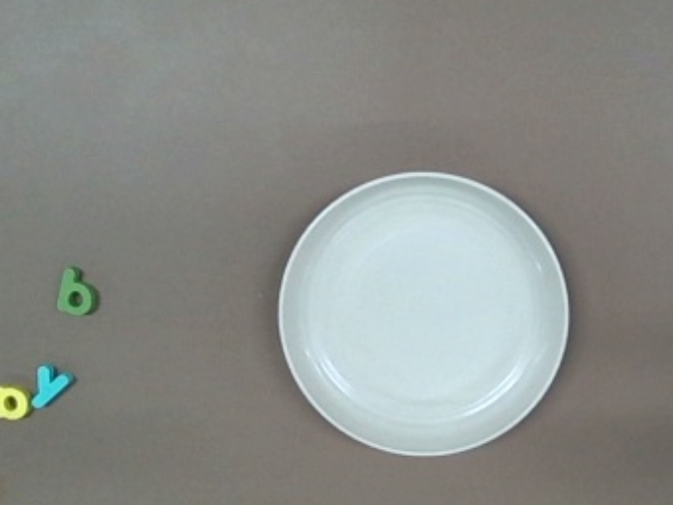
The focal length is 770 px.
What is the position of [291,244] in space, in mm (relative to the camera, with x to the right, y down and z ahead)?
(-30, -5, 554)

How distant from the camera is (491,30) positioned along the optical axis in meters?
0.515

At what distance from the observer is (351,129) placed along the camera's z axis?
53.8 centimetres

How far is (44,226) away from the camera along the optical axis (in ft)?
1.906

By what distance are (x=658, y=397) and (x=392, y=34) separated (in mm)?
317

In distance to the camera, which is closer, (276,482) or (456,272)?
(456,272)

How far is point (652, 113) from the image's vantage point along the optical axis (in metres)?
0.504

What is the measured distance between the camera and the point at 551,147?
518 millimetres

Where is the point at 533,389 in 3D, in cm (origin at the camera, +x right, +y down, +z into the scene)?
(13.8, 9.6, 52.0)

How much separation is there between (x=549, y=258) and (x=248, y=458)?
26.8 centimetres

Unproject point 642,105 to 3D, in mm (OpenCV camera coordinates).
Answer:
(208, -100, 504)

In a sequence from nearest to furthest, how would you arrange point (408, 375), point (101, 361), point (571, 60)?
point (571, 60)
point (408, 375)
point (101, 361)

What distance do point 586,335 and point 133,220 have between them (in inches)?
13.13

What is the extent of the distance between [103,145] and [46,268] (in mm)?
100

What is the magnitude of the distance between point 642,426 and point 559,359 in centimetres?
9.0

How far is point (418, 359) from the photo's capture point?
54.5 cm

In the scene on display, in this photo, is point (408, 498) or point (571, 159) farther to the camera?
point (408, 498)

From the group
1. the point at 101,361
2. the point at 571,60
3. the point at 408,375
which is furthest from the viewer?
the point at 101,361

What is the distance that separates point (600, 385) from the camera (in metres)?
0.531

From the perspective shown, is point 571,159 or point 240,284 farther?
point 240,284

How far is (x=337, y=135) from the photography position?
0.540 metres

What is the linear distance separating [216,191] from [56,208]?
11.7cm

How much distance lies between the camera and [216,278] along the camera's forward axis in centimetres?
56.6
